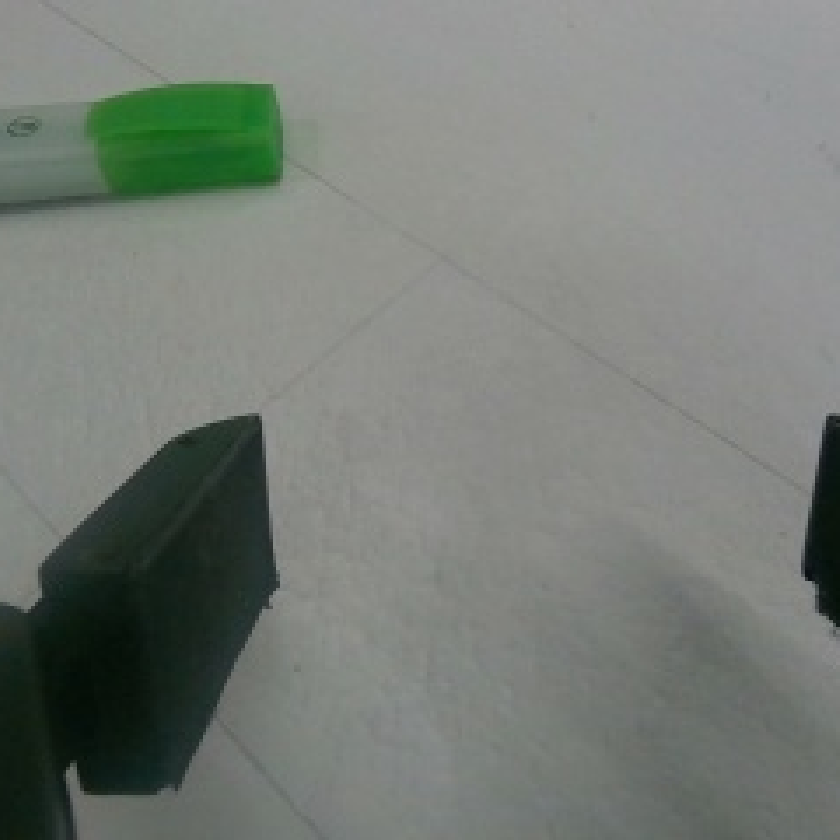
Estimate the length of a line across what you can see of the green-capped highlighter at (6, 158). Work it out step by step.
Real size ≈ 2.2 cm
Endpoints: (2, 110), (11, 204)
Apparent size = √((11 - 2)² + (204 - 110)²) = 94 px
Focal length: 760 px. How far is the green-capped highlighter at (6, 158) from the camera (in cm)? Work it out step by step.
Distance from the camera = focal length × real size / apparent size = 760 × 2.2 / 94 = 17.8 cm
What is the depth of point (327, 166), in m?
0.18
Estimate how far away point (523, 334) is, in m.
0.16
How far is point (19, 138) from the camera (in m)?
0.17
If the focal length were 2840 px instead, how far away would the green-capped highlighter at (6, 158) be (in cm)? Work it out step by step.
Distance from the camera = focal length × real size / apparent size = 2840 × 2.2 / 94 = 66.5 cm
